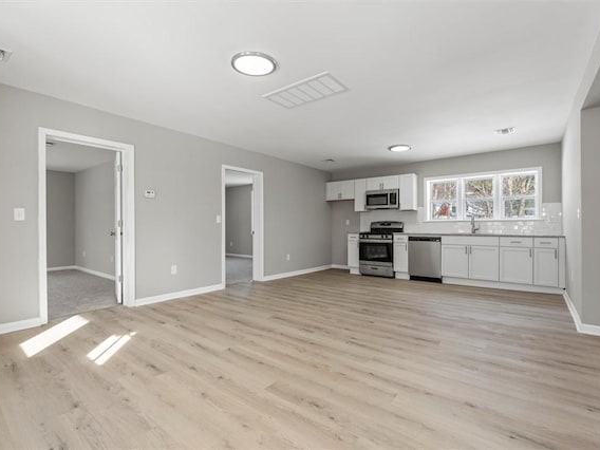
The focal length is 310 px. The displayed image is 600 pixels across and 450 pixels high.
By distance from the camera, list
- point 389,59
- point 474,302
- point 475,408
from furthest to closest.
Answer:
1. point 474,302
2. point 389,59
3. point 475,408

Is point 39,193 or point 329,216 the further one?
point 329,216

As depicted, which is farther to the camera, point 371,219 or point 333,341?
point 371,219

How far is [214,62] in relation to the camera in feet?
8.57

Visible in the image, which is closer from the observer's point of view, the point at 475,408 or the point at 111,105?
the point at 475,408

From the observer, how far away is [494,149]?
5.42 m

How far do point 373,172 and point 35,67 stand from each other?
19.4 feet

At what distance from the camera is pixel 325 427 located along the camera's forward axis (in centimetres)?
156

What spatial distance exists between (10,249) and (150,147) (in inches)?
74.8

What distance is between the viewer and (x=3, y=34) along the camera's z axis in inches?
89.4

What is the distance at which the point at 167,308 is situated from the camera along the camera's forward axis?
12.7ft

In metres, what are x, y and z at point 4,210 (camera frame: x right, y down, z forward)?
(-2.83, -0.14, 3.04)

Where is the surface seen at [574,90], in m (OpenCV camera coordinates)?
(2.75, -1.35, 3.07)

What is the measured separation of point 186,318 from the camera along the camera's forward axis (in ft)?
11.3

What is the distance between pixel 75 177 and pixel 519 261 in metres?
9.30

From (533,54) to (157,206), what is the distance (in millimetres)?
4365

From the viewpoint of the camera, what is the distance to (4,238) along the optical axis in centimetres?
304

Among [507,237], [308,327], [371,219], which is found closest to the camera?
[308,327]

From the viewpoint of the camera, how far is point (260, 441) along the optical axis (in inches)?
57.9

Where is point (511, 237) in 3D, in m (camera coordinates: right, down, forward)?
(3.38, 0.19, 4.89)

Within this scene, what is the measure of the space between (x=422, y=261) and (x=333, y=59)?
430 cm

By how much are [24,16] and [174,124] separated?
84.7 inches

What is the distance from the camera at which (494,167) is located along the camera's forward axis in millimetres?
5560
